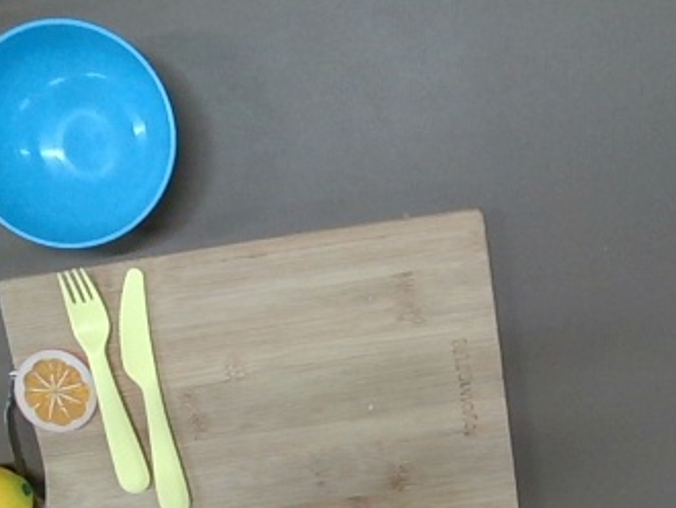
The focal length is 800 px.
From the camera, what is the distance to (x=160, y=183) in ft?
1.658

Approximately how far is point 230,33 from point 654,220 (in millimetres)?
309

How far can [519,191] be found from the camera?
0.539 metres

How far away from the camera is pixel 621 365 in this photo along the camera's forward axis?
54.3 cm

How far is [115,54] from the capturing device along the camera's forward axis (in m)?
0.505

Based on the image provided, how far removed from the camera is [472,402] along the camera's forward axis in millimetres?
536

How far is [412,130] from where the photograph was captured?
0.539 meters

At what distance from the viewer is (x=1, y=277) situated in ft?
1.821

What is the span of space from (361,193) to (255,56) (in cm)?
11.4

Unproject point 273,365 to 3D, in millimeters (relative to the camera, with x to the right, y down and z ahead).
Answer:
(-44, 77, 539)

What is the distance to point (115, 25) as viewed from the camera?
21.35 inches

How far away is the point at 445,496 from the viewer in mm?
542

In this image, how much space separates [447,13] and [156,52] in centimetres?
19.3

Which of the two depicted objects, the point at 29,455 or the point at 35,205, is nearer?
the point at 35,205

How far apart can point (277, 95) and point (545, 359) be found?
0.839 ft

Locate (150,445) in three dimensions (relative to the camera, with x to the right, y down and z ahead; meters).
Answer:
(-0.130, 0.133, 0.542)

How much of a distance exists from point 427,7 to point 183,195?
0.667 feet

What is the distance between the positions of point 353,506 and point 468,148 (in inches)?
10.20

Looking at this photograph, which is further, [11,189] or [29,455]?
[29,455]

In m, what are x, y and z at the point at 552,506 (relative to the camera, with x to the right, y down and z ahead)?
(0.154, 0.181, 0.550)
